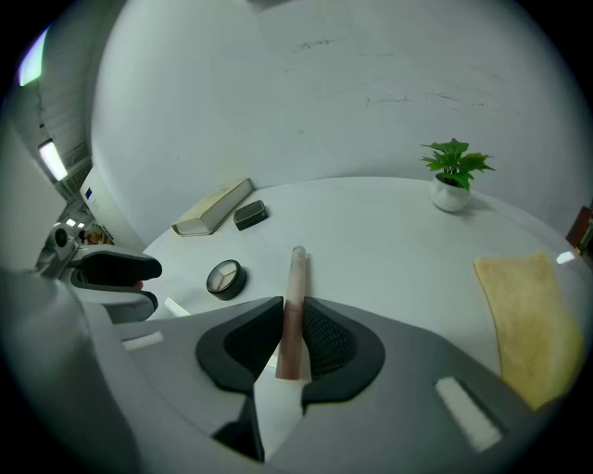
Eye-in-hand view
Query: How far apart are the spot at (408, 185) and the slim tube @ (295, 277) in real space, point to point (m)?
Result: Around 0.275 metres.
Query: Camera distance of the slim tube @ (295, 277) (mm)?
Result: I'd estimate 127 millimetres.
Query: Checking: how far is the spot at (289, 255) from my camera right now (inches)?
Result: The spot at (289, 255) sits about 6.9 inches away.
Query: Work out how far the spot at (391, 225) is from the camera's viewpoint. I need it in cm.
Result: 16.4 centimetres or so.
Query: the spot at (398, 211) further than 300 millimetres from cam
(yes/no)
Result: no
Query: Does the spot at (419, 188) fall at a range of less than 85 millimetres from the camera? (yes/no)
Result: no
